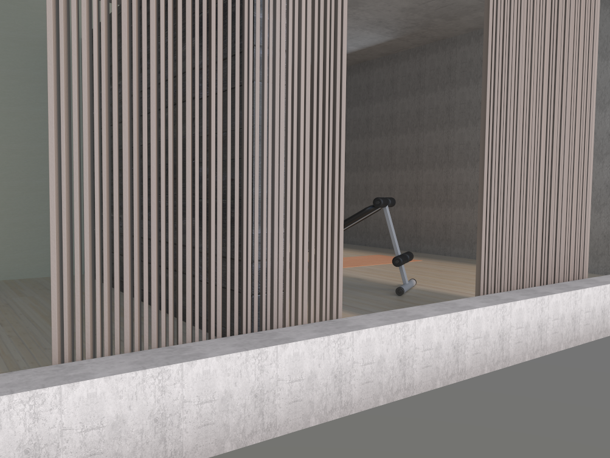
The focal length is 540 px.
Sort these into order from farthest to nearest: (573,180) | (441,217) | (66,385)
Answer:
(441,217) > (573,180) > (66,385)

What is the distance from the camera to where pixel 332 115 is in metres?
2.12

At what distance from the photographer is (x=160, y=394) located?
1.55 meters

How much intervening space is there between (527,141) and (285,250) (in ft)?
5.50

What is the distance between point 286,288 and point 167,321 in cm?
140

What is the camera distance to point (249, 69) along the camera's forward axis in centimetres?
190

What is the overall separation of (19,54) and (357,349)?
416 cm

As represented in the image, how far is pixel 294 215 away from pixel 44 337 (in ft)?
5.38

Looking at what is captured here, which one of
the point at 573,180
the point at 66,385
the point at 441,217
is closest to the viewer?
the point at 66,385

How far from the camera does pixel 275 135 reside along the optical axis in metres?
1.98

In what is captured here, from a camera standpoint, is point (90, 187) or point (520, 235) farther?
point (520, 235)

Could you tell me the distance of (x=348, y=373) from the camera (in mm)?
1975

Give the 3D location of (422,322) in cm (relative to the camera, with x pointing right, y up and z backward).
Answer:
(48, -38, -220)

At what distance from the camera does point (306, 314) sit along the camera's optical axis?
2.10 m

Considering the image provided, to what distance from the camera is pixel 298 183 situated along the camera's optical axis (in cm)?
207

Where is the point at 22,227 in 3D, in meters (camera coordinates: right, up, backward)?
(-2.45, 0.01, -4.67)

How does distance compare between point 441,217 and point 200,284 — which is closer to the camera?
point 200,284

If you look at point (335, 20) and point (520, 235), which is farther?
point (520, 235)

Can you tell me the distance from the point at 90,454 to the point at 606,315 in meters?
2.89

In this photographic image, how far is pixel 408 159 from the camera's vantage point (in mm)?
7446

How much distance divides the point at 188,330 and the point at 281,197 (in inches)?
23.0

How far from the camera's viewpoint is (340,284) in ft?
7.23

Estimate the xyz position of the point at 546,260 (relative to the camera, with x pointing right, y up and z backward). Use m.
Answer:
(1.39, -0.18, -3.12)
